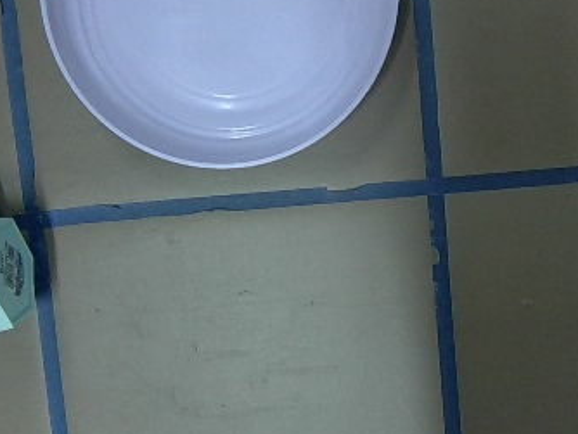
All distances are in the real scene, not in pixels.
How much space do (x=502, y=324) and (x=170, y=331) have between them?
7.95 inches

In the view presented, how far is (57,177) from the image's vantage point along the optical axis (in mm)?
499

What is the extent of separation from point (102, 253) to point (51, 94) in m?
0.100

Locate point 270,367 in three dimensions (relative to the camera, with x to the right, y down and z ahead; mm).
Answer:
(-11, 92, 499)

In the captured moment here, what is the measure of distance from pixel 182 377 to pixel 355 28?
23.6cm

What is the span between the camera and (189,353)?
50.4 cm

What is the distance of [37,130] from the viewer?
0.497 meters

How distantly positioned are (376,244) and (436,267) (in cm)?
3.9

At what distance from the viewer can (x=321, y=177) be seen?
0.479 meters

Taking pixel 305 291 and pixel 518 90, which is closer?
pixel 518 90

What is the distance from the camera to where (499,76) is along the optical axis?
1.502 feet

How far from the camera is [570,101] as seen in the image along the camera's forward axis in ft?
1.492

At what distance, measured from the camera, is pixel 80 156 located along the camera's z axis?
1.627ft

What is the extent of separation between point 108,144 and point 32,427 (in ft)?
0.603

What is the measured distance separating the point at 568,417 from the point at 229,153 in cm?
25.9

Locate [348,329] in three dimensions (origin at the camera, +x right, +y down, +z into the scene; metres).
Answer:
(0.036, 0.068, 0.490)

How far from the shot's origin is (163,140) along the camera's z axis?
0.467 m

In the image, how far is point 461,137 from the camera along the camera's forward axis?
18.32 inches

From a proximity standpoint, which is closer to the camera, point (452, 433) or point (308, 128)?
point (308, 128)

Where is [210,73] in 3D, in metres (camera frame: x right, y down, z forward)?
(-0.046, -0.084, 0.472)
